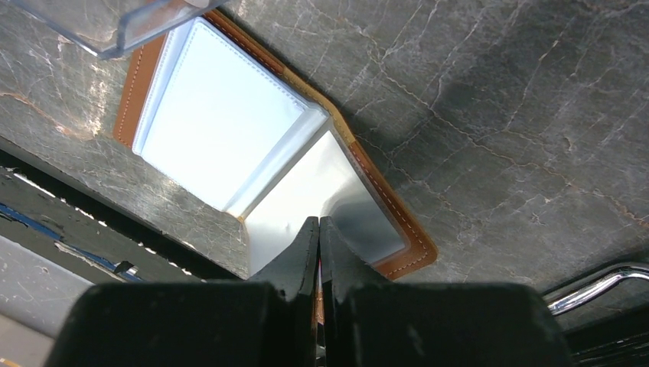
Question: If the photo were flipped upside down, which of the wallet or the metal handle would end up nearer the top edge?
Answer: the metal handle

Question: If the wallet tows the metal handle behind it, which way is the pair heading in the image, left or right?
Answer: left

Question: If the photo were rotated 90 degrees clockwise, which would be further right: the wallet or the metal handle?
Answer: the wallet

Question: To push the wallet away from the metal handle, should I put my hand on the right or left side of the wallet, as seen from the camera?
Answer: right

